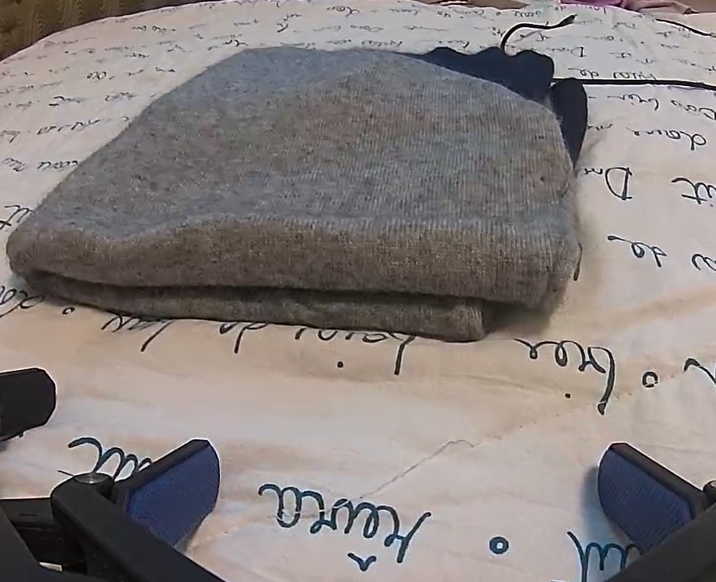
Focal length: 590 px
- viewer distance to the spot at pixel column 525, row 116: 23.8 cm
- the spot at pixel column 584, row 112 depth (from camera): 30.1 cm
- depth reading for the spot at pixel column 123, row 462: 15.5 cm
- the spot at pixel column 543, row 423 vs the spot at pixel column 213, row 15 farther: the spot at pixel column 213, row 15
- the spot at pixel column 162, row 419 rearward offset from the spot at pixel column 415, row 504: 3.0 cm
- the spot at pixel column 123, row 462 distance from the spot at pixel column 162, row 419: 1.8 cm
